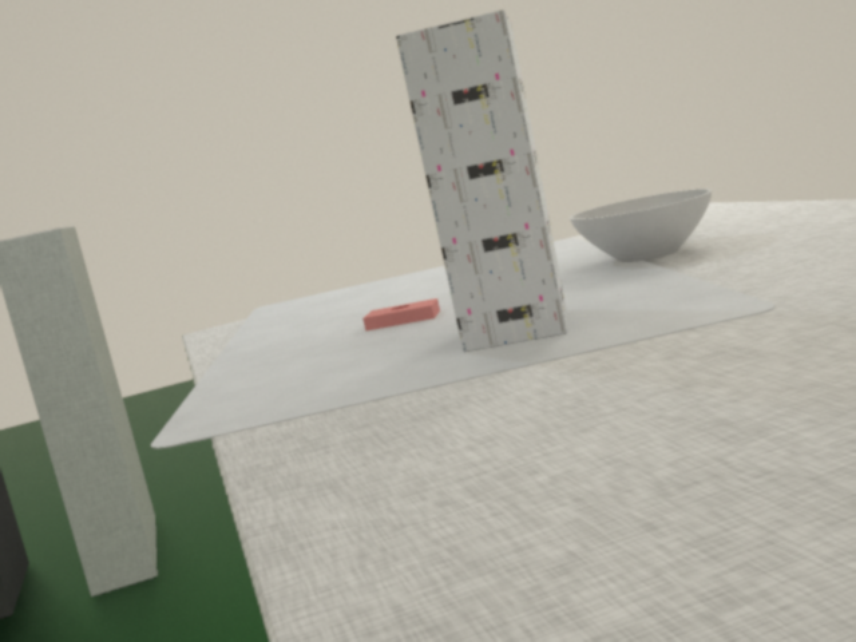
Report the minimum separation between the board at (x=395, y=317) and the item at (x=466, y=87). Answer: 84 millimetres
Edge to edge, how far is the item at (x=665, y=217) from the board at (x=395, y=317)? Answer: 154 millimetres
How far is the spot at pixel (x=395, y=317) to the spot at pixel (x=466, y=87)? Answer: 260 millimetres
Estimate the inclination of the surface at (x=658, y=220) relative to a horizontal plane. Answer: 61°
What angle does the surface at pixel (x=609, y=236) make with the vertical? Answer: 36°
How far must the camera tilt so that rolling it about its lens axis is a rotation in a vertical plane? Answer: 10°
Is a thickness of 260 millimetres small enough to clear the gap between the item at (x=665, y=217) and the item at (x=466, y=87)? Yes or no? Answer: no
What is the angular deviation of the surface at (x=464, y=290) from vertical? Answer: 0°
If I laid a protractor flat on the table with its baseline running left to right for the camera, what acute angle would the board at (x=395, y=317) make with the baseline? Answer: 9°
